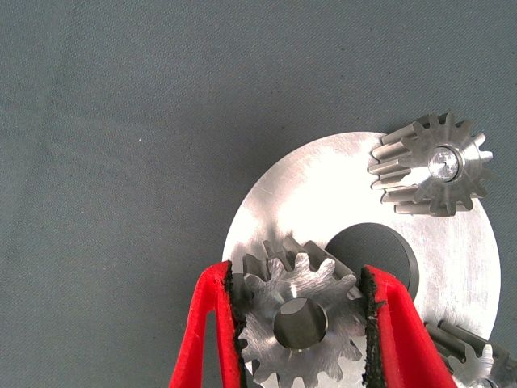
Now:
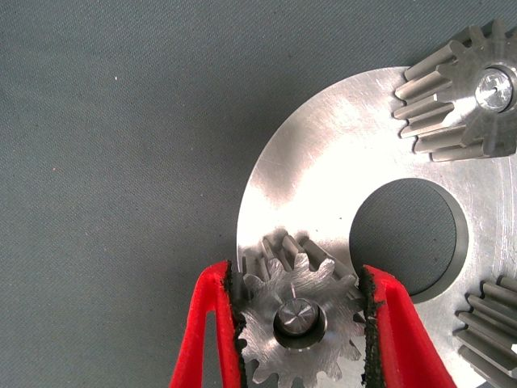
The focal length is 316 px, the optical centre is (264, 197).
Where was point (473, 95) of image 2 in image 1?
[427, 165]
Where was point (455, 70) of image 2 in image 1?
[414, 144]
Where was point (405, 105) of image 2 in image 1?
[378, 163]
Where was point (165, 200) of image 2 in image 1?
[175, 236]
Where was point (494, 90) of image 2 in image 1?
[444, 164]
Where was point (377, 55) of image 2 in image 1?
[358, 123]
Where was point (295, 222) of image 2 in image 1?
hidden
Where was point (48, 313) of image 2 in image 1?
[66, 330]
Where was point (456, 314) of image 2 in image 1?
hidden
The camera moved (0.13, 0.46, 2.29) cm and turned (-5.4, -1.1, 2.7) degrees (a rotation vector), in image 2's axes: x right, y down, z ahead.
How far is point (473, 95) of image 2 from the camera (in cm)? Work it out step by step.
In image 1: (427, 165)
Lens distortion: small
Corrected for the turn = (427, 165) rotated by (5.4, 1.1, -2.7) degrees = (435, 126)
Shift in x = 435 - 473 = -38 px
Pixels from centre = 435 - 264 = 171 px
Depth = (focal length * move right - pixels from centre * move ahead) / shift = (316 * 0.13 - 171 * 2.29) / (-38) = (41.08 - 391.59) / (-38) = -350.51 / (-38) = 9.2 cm
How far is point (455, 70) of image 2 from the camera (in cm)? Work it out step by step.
In image 1: (414, 144)
Lens distortion: small
Corrected for the turn = (414, 144) rotated by (5.4, 1.1, -2.7) degrees = (421, 105)
Shift in y = 105 - 70 = 35 px
Pixels from centre = 105 - 197 = -92 px
Depth = (focal length * move down - pixels from centre * move ahead) / shift = (316 * 0.46 - (-92) * 2.29) / 35 = (145.36 - (-210.68)) / 35 = 356.04 / 35 = 10.2 cm
